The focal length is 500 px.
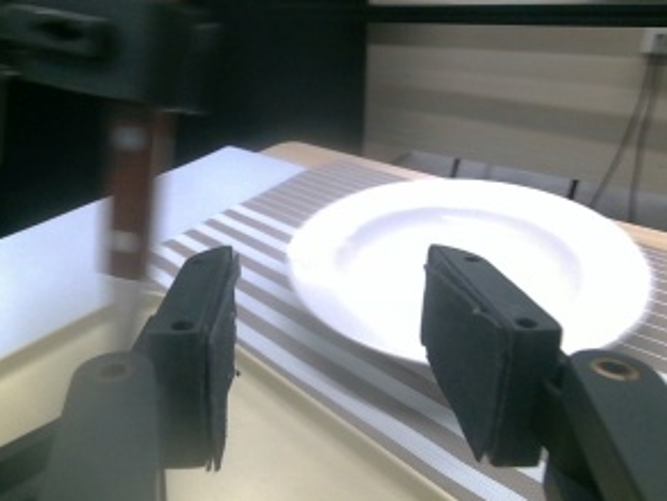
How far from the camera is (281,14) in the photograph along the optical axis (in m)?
1.01

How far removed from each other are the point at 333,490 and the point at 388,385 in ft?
0.23

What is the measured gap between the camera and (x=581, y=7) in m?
0.91

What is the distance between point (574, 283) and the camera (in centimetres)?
30.7

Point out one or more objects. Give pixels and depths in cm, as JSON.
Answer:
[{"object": "blurred fork handle", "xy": [128, 196], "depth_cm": 12.8}, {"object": "plate", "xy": [529, 251], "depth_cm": 35.2}]

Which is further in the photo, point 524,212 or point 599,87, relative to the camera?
point 599,87

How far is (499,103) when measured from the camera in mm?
1432

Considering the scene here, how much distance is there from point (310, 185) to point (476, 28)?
111.5cm

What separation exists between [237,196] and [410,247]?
0.643 ft

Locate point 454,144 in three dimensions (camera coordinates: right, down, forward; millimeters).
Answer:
(365, -325, 1562)

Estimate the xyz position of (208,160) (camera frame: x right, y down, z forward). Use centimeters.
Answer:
(-15.2, -10.9, 58.9)

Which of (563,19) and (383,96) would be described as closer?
(563,19)

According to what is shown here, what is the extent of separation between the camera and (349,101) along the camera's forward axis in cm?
130.0

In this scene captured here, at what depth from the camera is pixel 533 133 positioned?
4.634 ft

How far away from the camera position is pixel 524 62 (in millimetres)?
1352

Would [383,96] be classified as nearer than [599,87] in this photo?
No

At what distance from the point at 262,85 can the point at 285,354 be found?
82.5cm

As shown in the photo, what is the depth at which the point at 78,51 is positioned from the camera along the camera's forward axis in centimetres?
10.5
